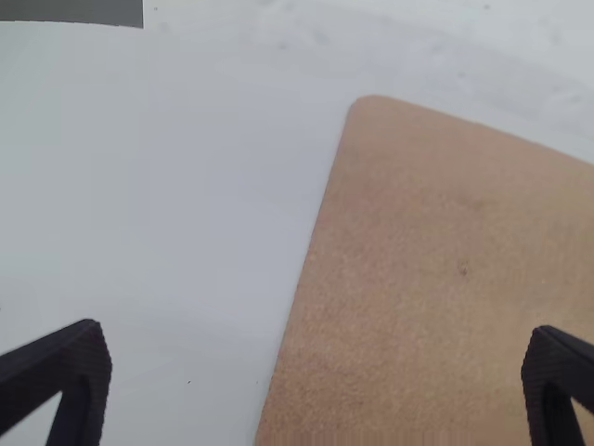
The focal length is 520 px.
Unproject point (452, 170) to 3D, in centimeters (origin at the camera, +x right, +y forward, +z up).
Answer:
(12.3, 46.3, 5.8)

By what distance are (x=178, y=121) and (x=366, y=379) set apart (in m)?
0.29

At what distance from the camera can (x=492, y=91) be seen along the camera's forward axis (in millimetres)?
648

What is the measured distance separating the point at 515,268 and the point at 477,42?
0.34 meters

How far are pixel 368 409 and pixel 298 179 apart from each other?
0.20 m

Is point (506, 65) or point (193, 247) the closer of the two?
point (193, 247)

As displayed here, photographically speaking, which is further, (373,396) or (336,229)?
(336,229)

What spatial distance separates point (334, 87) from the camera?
1.679 ft

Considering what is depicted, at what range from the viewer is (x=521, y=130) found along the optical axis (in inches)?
20.63

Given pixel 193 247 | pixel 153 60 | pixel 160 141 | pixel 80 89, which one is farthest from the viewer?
pixel 153 60

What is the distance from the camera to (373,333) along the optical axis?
1.156 ft

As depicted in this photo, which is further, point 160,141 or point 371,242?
point 160,141

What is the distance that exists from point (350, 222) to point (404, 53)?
1.114 ft

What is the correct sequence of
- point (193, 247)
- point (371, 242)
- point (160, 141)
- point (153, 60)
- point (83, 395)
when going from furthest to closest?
point (153, 60), point (160, 141), point (371, 242), point (193, 247), point (83, 395)

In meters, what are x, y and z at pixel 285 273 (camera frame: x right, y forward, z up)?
(-0.025, 0.373, -0.030)

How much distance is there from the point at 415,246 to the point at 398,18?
1.144 feet

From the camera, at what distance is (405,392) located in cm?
32.7

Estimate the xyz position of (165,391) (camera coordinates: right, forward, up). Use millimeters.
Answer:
(-101, 307, -104)

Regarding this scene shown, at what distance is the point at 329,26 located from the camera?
0.64 metres

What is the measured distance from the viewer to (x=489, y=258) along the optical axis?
1.333 ft

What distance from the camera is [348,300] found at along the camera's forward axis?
1.200 feet

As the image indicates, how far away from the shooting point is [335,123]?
47.9 centimetres

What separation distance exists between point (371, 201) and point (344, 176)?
3.3 cm
